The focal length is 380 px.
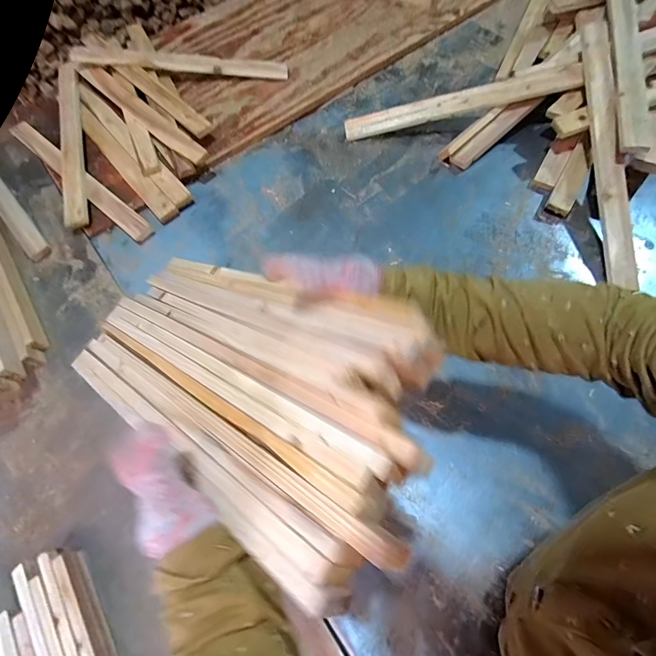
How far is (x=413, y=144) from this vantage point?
2.637ft

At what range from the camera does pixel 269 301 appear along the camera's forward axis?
0.387m

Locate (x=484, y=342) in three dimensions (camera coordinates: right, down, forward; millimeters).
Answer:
(143, 13, 345)

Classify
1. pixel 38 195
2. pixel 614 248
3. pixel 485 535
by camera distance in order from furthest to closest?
1. pixel 38 195
2. pixel 614 248
3. pixel 485 535

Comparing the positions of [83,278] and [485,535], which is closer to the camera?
[485,535]

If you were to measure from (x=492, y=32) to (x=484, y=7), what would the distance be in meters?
0.096

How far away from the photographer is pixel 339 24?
36.76 inches

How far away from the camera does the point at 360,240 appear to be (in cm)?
70.2

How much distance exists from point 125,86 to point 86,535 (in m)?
0.889

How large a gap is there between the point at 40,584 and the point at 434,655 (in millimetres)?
492

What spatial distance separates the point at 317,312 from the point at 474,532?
387mm

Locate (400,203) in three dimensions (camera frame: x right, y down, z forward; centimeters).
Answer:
(14.0, -24.0, 72.6)

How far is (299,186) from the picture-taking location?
0.758 meters

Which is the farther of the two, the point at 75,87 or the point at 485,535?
the point at 75,87

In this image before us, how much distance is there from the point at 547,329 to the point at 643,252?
1.626ft

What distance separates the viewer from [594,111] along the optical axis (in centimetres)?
68.6

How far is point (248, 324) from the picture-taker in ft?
1.269

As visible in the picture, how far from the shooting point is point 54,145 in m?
0.816

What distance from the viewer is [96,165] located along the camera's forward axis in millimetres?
805

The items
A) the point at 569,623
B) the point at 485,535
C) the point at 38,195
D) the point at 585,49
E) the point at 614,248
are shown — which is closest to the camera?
the point at 569,623

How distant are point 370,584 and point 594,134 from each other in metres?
0.833

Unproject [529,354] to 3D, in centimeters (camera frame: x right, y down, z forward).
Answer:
(18.1, 2.3, 33.9)
